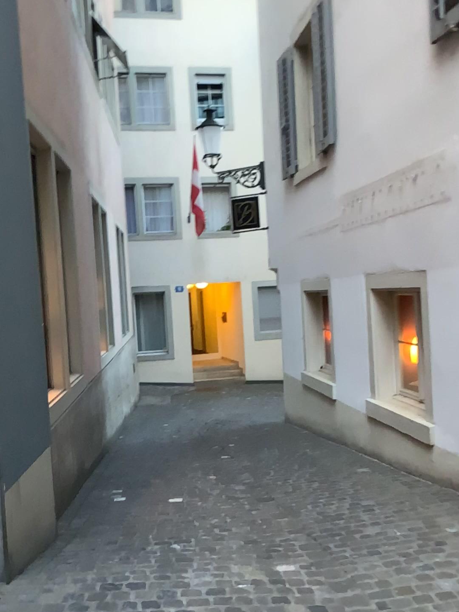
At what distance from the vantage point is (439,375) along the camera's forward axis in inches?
194

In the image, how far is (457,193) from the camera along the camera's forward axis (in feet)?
14.7

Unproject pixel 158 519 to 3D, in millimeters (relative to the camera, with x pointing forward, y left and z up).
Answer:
(4411, 466, -1393)

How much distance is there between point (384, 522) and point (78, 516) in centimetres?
202

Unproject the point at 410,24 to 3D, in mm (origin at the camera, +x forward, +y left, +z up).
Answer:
(4974, -1325, 2063)

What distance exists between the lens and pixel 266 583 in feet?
10.6

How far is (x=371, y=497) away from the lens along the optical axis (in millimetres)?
4722

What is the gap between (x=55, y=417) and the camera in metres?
4.69

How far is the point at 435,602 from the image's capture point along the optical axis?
2.91 meters

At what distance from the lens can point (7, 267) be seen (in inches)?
141

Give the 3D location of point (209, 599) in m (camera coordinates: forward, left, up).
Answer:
(3.02, 0.09, -1.31)

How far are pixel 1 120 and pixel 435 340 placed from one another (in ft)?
10.8

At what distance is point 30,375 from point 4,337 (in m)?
0.51

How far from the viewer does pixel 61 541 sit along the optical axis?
13.0ft

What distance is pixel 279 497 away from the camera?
16.2ft

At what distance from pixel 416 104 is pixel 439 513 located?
2.88 meters
